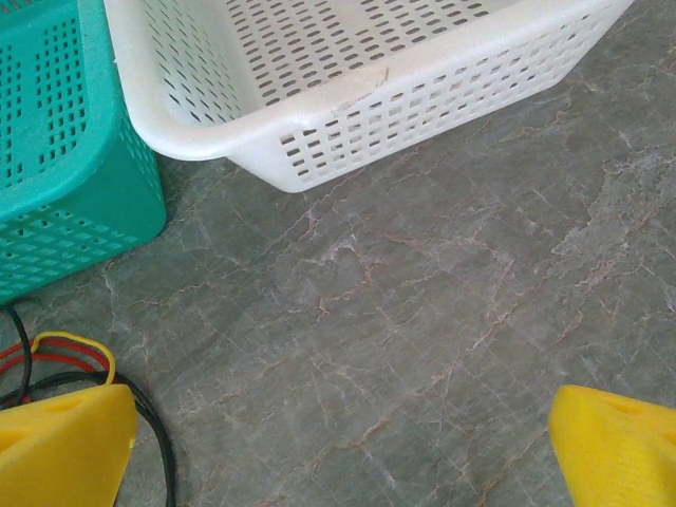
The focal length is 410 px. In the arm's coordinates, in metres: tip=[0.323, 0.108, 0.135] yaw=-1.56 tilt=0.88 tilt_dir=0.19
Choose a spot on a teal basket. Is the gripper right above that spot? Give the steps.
Teal basket: pixel (88, 148)
Going straight down, the gripper lands at: (395, 418)
Error right in the picture: about -0.106 m
Error up in the picture: about 0.097 m
Picture right, in the arm's axes = (cos(yaw), sin(yaw)) = (cos(-1.56), sin(-1.56)) = (0.011, -1.000)
Picture up, in the arm's axes = (-sin(yaw), cos(yaw)) = (1.000, 0.011)
Move = error right * picture right + error up * picture up = -0.106 * (0.011, -1.000) + 0.097 * (1.000, 0.011) = (0.096, 0.107) m
Target = tip + move = (0.323, 0.108) + (0.096, 0.107) = (0.419, 0.215) m
Length of the move = sqrt(0.096^2 + 0.107^2) = 0.144 m
Lined up (within 0.02 m)? 0.144 >= 0.02, so no
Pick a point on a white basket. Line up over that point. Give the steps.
White basket: pixel (224, 76)
Going straight down, the gripper lands at: (395, 418)
Error right in the picture: about -0.096 m
Error up in the picture: about 0.204 m
Picture right, in the arm's axes = (cos(yaw), sin(yaw)) = (cos(-1.56), sin(-1.56)) = (0.011, -1.000)
Picture up, in the arm's axes = (-sin(yaw), cos(yaw)) = (1.000, 0.011)
Move = error right * picture right + error up * picture up = -0.096 * (0.011, -1.000) + 0.204 * (1.000, 0.011) = (0.203, 0.098) m
Target = tip + move = (0.323, 0.108) + (0.203, 0.098) = (0.526, 0.206) m
Length of the move = sqrt(0.203^2 + 0.098^2) = 0.225 m
Lined up to begin with (within 0.02 m)? 0.225 >= 0.02, so no
